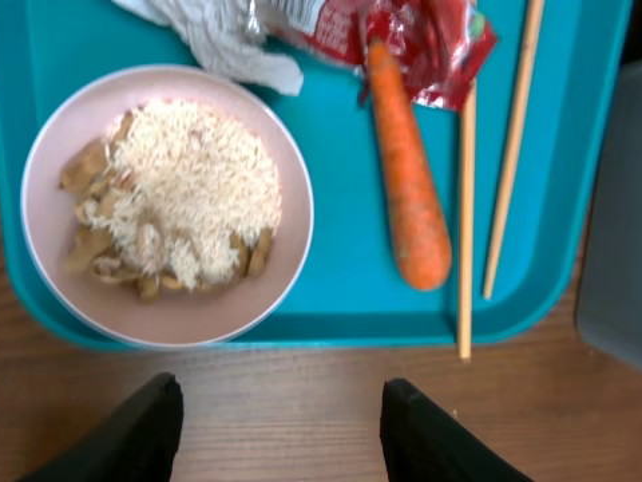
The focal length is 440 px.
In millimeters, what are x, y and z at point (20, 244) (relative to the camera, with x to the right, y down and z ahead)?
(-146, 2, 198)

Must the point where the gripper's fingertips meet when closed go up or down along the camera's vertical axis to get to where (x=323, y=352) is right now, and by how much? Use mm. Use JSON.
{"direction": "down", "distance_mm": 33}

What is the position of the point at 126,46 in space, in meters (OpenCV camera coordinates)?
(-0.092, -0.092, 0.197)

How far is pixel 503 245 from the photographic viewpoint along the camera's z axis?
26.2 centimetres

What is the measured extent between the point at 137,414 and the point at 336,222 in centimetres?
17.7

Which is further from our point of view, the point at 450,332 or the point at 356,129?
the point at 450,332

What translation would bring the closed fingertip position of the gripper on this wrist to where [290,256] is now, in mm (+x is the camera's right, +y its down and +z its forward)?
(-5, -27, 103)

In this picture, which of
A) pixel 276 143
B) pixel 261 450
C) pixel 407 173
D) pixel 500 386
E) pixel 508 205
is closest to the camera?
pixel 276 143

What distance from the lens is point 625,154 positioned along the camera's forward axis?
0.812 feet

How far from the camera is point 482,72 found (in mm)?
233

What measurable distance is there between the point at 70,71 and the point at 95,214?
70mm

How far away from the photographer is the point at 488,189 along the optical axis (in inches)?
9.86

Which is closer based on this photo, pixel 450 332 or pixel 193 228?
pixel 193 228

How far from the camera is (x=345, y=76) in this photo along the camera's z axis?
0.219 meters

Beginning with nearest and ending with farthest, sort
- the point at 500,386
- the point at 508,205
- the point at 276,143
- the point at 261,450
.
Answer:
the point at 276,143
the point at 508,205
the point at 261,450
the point at 500,386

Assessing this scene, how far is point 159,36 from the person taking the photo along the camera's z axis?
19.9 cm

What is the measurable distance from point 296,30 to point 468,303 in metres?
0.166

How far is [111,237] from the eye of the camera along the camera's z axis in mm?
195

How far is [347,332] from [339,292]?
0.90 inches

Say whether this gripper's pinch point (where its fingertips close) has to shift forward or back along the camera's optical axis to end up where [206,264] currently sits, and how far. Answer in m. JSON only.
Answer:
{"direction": "forward", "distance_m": 0.114}

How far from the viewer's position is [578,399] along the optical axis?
30.8cm

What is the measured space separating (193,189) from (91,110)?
0.054m

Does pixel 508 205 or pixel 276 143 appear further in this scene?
pixel 508 205

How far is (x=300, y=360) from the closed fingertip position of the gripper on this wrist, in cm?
17.0

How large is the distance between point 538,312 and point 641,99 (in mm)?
123

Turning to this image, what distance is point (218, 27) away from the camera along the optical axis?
6.64 inches

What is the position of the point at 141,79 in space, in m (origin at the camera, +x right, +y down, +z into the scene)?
(-0.072, -0.064, 0.167)
